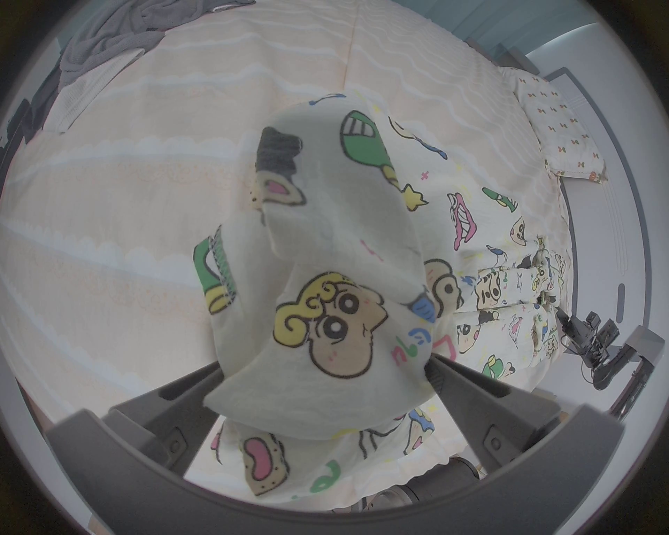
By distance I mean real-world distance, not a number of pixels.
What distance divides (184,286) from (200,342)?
0.104 feet

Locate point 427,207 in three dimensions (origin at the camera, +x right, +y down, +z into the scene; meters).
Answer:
(0.066, -0.043, 0.117)

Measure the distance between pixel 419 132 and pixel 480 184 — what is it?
0.090m

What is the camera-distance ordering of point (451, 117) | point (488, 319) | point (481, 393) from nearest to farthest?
point (481, 393) → point (488, 319) → point (451, 117)

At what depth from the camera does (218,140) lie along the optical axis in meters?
0.086

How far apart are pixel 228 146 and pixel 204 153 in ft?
0.054

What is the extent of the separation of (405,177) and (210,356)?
0.554 ft

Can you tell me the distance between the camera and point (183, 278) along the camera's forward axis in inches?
3.17

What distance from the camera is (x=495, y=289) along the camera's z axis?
0.133 m

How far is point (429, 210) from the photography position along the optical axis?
11.6 centimetres

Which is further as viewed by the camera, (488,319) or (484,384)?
(488,319)

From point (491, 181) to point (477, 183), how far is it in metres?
0.041

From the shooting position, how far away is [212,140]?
8.5cm

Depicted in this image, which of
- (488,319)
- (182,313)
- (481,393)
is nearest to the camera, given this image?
(481,393)

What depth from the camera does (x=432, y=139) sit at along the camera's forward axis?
0.132m

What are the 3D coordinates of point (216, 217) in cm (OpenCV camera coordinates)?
(-6.4, -2.8, 8.6)

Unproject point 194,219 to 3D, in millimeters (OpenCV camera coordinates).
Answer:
(-77, -27, 83)

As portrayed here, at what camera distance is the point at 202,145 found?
0.084 meters

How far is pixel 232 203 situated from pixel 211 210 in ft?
0.042

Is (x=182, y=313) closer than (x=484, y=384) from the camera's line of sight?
No

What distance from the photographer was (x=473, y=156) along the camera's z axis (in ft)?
0.499

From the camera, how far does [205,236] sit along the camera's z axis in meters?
0.085

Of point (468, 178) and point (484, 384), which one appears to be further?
point (468, 178)
